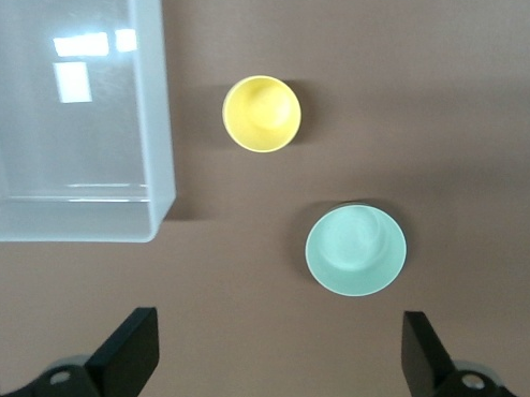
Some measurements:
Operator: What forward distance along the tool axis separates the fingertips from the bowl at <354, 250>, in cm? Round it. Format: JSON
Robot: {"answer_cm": 38}
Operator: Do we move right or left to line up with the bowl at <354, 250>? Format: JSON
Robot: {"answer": "right"}
